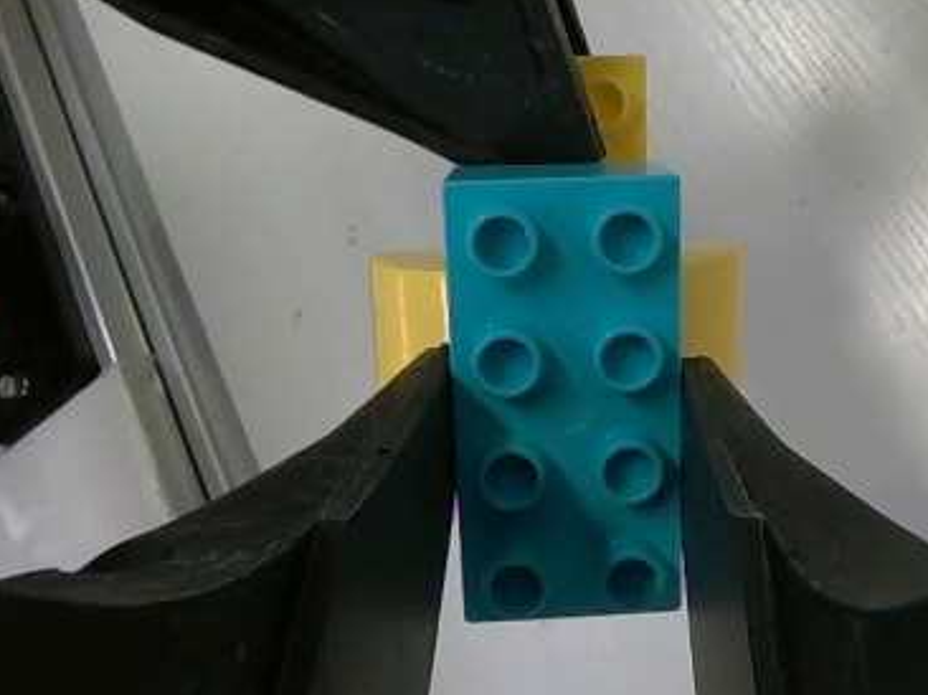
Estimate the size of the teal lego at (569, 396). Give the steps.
Real size ~ 6.0 cm
Opposite edges: (560, 167), (579, 616)
Apparent size = sqrt((579 - 560)**2 + (616 - 167)**2) = 449 px
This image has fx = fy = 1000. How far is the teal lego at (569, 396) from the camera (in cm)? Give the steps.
Depth = focal length * real size / apparent size = 1000 * 6.0 / 449 = 13.4 cm
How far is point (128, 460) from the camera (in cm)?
42.2
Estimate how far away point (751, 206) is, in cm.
33.6
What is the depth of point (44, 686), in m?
0.047
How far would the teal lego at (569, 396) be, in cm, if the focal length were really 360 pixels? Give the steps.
Depth = focal length * real size / apparent size = 360 * 6.0 / 449 = 4.8 cm
